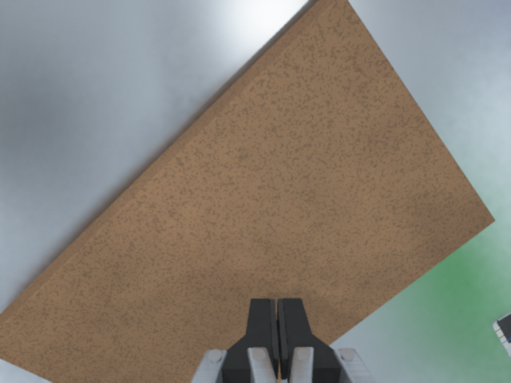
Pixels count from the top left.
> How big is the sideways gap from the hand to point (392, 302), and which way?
right by 0.07 m
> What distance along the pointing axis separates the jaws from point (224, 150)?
0.02 m
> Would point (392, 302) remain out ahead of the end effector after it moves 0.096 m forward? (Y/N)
N
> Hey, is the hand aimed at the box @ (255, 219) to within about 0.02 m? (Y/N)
N
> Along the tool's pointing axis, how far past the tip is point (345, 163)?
0.02 m
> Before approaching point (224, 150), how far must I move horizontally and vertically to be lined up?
left by 0.02 m, up by 0.07 m
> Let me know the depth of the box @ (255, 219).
0.15 m
